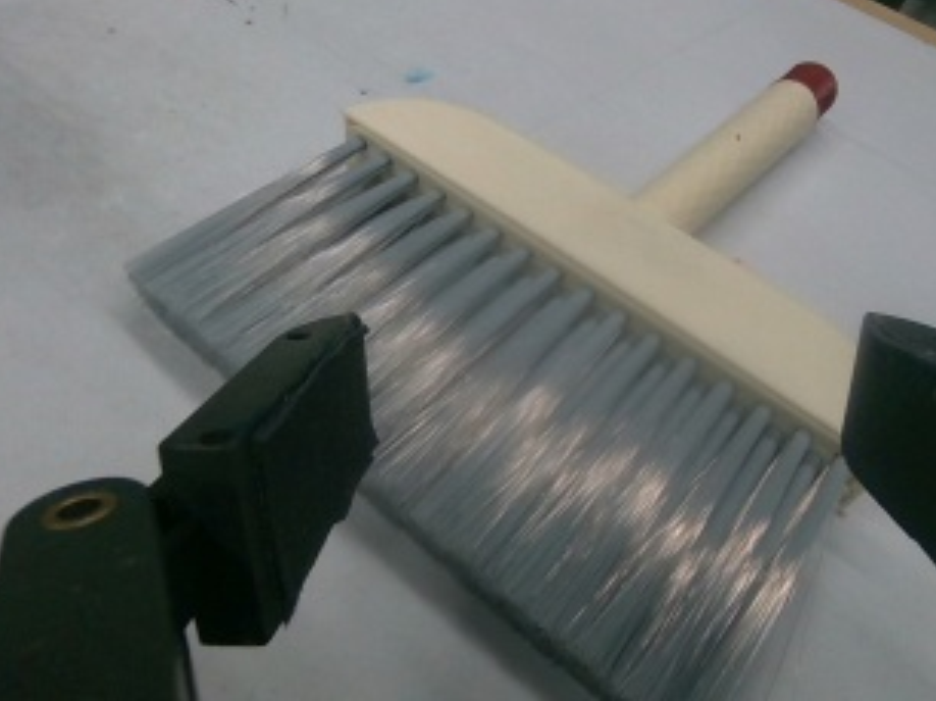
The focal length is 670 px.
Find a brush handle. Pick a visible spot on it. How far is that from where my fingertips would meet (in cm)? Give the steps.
Where the fingertips would meet: pixel (608, 372), depth ~ 11.2 cm
Brush handle: pixel (735, 157), depth ~ 21.3 cm
Forward = object depth - fingertip depth = 21.3 - 11.2 = 10.1 cm
Right of the fingertips ~ 4.9 cm
Down from the fingertips ~ -6.3 cm
Straight-line distance = sqrt(forward**2 + right**2 + down**2) = sqrt(10.1**2 + 4.9**2 + (-6.3)**2) = 12.9 cm
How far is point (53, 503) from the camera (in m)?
0.062
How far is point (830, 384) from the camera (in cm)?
15.4
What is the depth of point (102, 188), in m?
0.172
